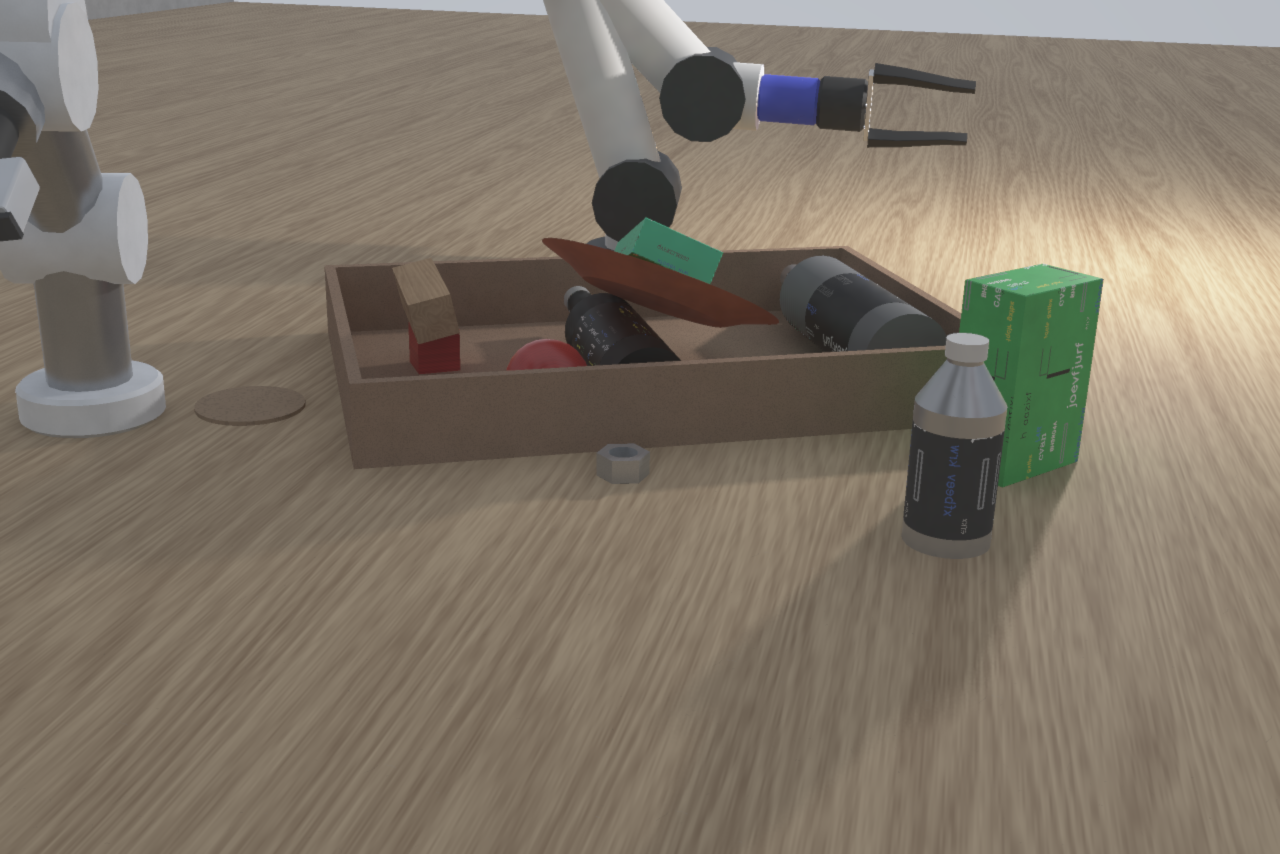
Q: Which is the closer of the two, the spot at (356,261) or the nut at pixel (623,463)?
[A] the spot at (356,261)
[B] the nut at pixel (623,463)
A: B
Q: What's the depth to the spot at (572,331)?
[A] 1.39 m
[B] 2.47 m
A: A
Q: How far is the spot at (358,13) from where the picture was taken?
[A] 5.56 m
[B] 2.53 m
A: A
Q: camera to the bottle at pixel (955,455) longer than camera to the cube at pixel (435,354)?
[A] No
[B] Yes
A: A
